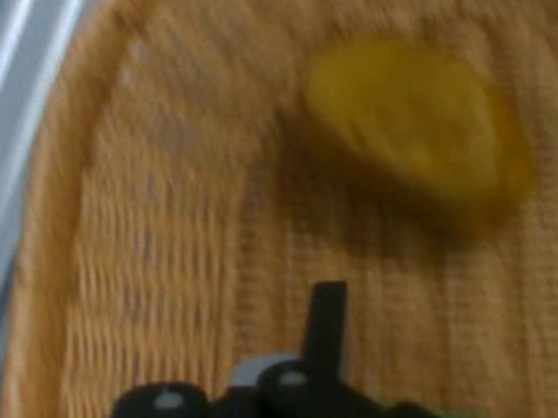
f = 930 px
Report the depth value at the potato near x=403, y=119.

It's roughly 31.1 cm from the lens.

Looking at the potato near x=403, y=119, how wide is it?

Around 5.8 cm across.

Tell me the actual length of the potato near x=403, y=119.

It's about 8.6 cm long.

